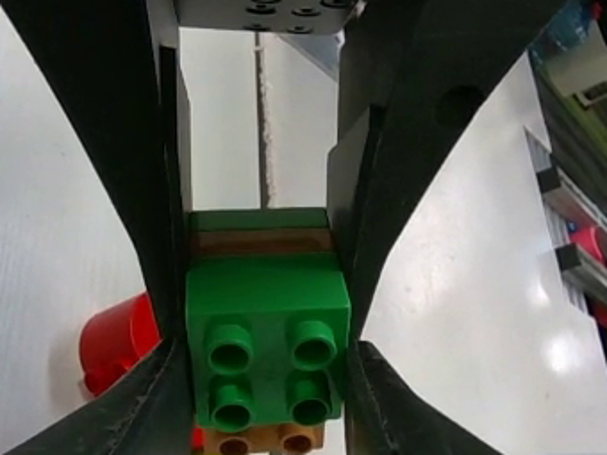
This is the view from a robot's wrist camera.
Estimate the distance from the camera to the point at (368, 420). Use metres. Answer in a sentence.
The distance between the camera and the point at (368, 420) comes out to 0.098 m.

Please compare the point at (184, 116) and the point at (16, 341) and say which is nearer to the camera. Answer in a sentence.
Out of the point at (184, 116) and the point at (16, 341), closest to the camera is the point at (184, 116).

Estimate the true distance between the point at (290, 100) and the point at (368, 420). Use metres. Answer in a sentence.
The direct distance between the point at (290, 100) and the point at (368, 420) works out to 0.377 m.

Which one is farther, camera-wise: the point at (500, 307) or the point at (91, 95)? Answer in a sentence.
Between the point at (500, 307) and the point at (91, 95), the more distant from the lens is the point at (500, 307).

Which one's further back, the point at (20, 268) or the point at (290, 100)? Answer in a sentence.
For the point at (20, 268) versus the point at (290, 100), the deeper object is the point at (290, 100).

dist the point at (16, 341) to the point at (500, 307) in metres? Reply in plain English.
Straight-line distance, the point at (16, 341) to the point at (500, 307): 0.469 m.

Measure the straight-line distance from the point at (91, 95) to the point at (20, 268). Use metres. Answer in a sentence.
As the crow flies, the point at (91, 95) to the point at (20, 268) is 0.170 m.

